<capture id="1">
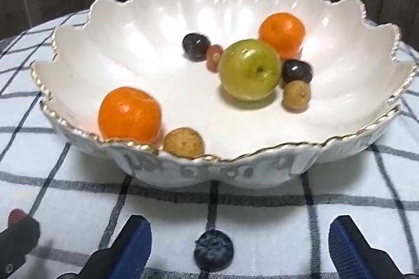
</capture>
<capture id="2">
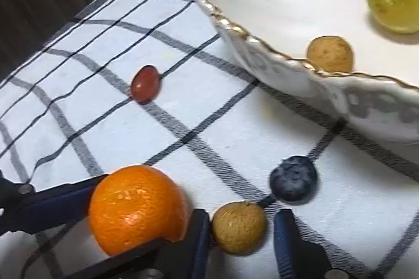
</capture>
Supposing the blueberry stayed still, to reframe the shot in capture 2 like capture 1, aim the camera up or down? up
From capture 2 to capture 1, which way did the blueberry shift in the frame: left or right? left
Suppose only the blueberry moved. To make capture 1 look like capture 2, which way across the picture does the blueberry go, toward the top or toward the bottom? toward the top
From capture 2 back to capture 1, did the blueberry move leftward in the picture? yes
